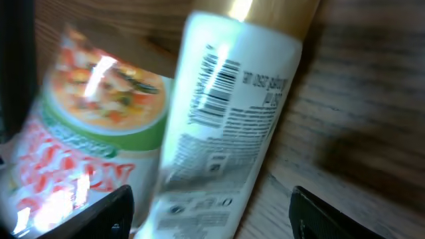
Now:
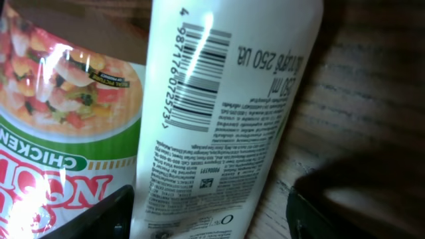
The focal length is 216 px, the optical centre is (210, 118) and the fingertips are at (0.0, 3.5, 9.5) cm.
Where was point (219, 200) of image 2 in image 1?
[222, 183]
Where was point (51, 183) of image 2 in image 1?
[87, 167]
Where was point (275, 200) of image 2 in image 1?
[267, 192]
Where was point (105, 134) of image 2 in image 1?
[134, 130]
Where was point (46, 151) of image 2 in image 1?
[88, 141]
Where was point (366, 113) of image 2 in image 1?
[334, 122]
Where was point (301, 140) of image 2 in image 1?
[288, 141]
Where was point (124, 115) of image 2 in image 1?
[151, 116]
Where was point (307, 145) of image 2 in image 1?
[292, 145]
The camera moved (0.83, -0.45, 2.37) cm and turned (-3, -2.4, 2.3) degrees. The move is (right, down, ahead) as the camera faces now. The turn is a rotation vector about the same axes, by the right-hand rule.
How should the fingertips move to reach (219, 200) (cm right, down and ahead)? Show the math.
Same point in image 1: (222, 183)
Lens distortion: small
Corrected for the turn = (222, 183) rotated by (3, 2.4, -2.3) degrees = (233, 170)
Disparity in y = 170 − 200 = -30 px
Pixels from centre = 170 − 118 = 52 px
Depth = (focal length × move down − pixels from centre × move ahead) / disparity = (216 × (-0.45) − 52 × 2.37) / (-30) = (-97.2 − 123.24) / (-30) = -220.44 / (-30) = 7.3 cm
Right of the camera = (x − centre x) × depth / focal length = (219 − 210) × 7.3 / 216 = 0.3 cm
Down from the camera = (y − centre y) × depth / focal length = (200 − 118) × 7.3 / 216 = 2.8 cm
Offset = (right, down, depth) − fingertips = (0.3, 2.8, 7.3) − (0.0, 3.5, 9.5) = (0.3, -0.7, -2.2) cm
Would closing now pinch that exact spot? maybe
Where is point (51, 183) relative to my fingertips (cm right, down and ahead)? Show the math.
Same point in image 1: (87, 167)
Lens distortion: small
Corrected for the turn = (87, 167) rotated by (3, 2.4, -2.3) degrees = (102, 159)
Disparity in x = 102 − 51 = 51 px
Pixels from centre = 102 − 210 = -108 px
Depth = (focal length × move right − pixels from centre × move ahead) / disparity = (216 × 0.83 − (-108) × 2.37) / 51 = (179.28 − (-255.96)) / 51 = 435.24 / 51 = 8.5 cm
Right of the camera = (x − centre x) × depth / focal length = (51 − 210) × 8.5 / 216 = -6.3 cm
Down from the camera = (y − centre y) × depth / focal length = (183 − 118) × 8.5 / 216 = 2.6 cm
Offset = (right, down, depth) − fingertips = (-6.3, 2.6, 8.5) − (0.0, 3.5, 9.5) = (-6.3, -0.9, -1.0) cm
Would closing now pinch that exact spot? no
